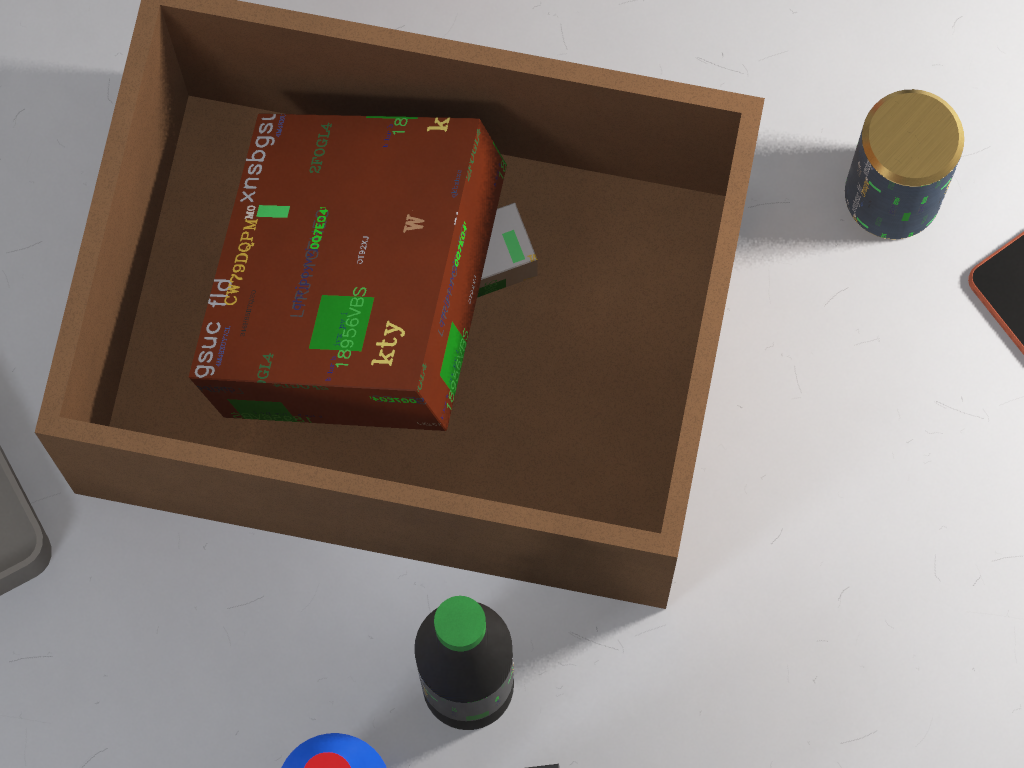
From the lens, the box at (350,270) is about 1.96 m away.
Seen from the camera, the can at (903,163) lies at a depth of 1.98 m.
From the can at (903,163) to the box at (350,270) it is 0.36 m.
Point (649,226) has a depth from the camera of 2.09 m.
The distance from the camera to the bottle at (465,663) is 1.84 m.
